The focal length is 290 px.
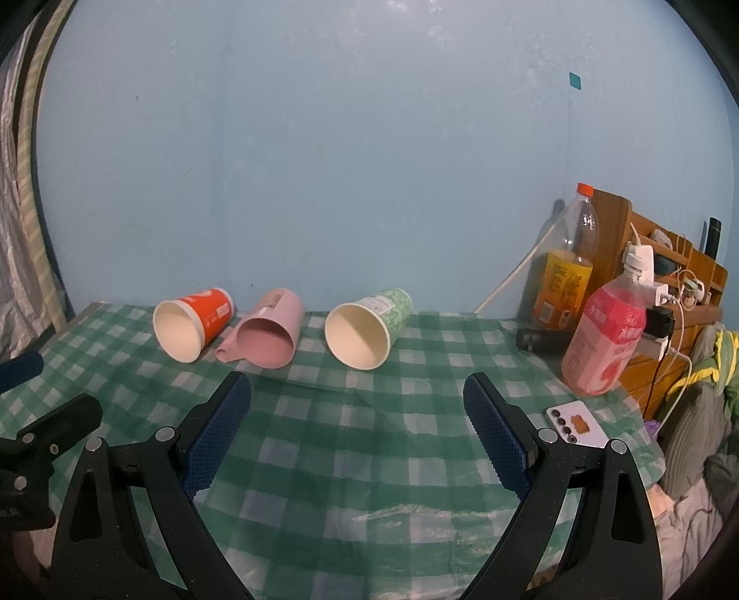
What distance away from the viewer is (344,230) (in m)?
0.410

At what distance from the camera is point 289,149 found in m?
0.352

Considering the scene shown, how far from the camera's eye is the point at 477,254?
0.433 metres

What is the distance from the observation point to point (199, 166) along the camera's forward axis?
351 mm

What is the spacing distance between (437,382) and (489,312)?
0.213 meters

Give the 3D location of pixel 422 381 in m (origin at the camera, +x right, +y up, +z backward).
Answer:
(0.080, -0.102, -0.337)

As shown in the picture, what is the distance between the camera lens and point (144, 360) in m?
0.314

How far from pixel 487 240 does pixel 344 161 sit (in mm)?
255

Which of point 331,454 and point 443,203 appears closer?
point 331,454

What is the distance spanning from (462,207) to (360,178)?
15.9 centimetres

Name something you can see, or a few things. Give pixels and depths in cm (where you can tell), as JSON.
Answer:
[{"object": "pink drink bottle", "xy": [605, 337]}, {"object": "green-and-white checked cloth", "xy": [370, 462], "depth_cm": 23.4}, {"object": "handle", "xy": [228, 351], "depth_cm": 33.4}, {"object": "orange-capped bottle", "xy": [566, 273], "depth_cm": 36.3}, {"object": "green patterned paper cup", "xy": [367, 327], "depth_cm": 37.3}, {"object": "phone", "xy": [578, 423], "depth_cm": 24.8}]

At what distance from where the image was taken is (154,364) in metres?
0.311

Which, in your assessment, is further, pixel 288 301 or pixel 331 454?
pixel 288 301

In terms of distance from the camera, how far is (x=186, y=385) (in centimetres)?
29.2

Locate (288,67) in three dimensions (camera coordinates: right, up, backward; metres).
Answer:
(-0.098, 0.327, -0.293)

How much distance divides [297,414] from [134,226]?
431mm

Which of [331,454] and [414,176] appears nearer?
[331,454]

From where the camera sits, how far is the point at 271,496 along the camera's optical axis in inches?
7.51
